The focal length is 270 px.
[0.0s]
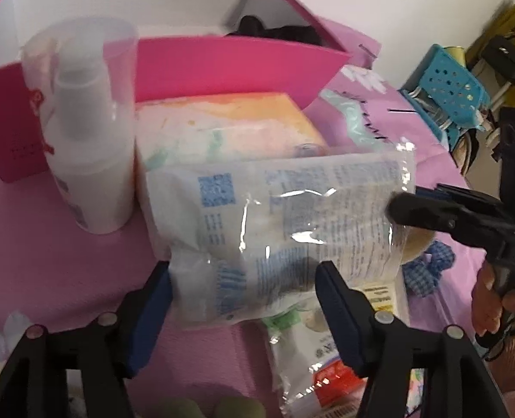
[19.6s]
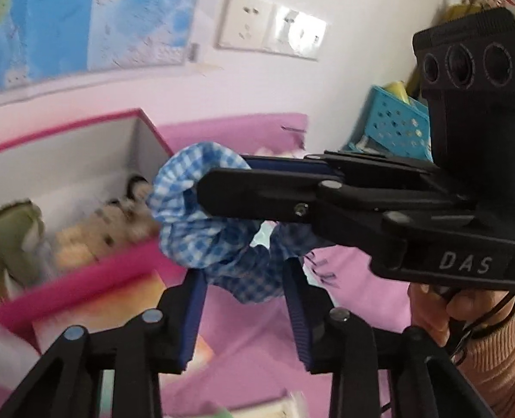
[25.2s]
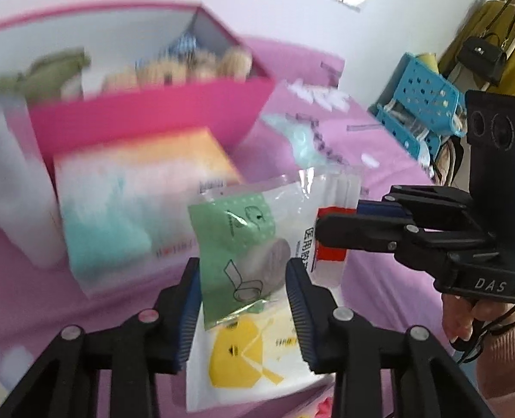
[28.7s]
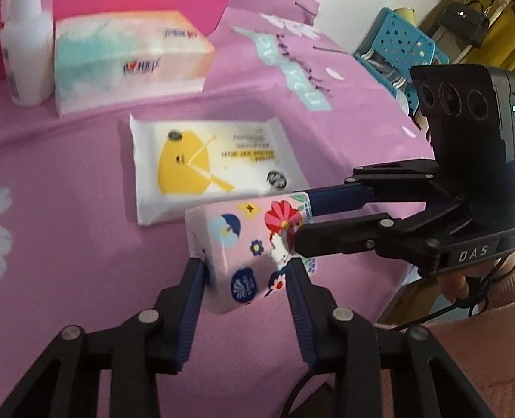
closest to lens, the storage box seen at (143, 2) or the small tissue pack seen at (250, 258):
the small tissue pack
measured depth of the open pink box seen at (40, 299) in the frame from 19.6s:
5.0in
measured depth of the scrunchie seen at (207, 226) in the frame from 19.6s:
4.1in
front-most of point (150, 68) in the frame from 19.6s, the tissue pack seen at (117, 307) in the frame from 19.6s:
the tissue pack seen at (117, 307) in the frame from 19.6s
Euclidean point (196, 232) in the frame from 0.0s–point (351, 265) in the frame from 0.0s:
3.4in
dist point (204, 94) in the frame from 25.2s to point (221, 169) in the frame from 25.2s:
2.2in
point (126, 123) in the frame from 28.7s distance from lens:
6.8in
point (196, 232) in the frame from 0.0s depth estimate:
3.9in
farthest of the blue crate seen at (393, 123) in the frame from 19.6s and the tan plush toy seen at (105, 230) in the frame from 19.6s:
the blue crate
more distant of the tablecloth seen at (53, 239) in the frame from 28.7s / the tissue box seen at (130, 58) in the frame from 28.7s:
the tissue box
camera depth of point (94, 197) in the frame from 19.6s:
11.1in
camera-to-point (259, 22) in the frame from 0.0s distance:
8.8in
